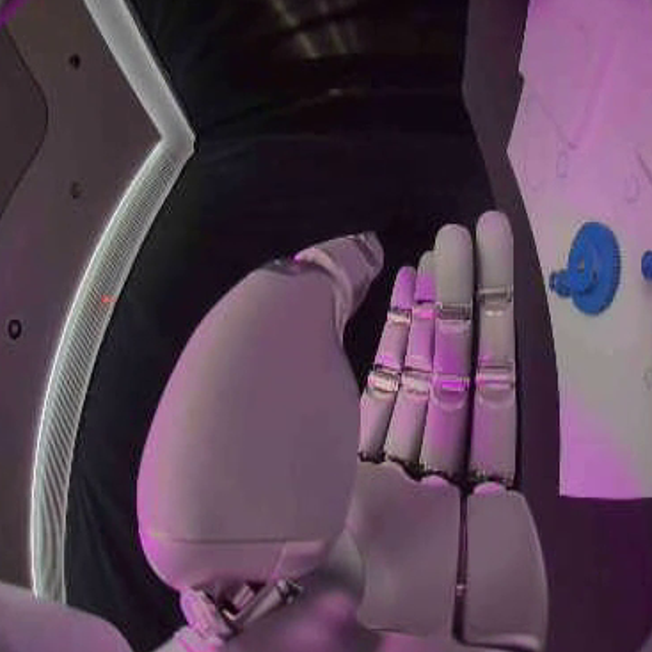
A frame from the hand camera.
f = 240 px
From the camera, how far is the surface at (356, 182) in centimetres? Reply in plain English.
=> I'd estimate 75.7 centimeters.
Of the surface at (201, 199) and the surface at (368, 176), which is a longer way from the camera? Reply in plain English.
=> That would be the surface at (201, 199).
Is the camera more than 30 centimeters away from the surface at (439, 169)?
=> Yep.
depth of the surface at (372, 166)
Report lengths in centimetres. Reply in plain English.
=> That's 75.5 centimeters.
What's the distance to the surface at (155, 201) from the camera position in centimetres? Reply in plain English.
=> Around 113.4 centimeters.
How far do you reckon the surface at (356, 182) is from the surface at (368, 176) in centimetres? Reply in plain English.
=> The distance is about 4.5 centimeters.
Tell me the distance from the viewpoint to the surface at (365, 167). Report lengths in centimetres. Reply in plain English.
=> Estimated at 76.4 centimeters.
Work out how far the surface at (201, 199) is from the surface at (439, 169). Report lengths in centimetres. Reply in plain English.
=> Approximately 103.6 centimeters.
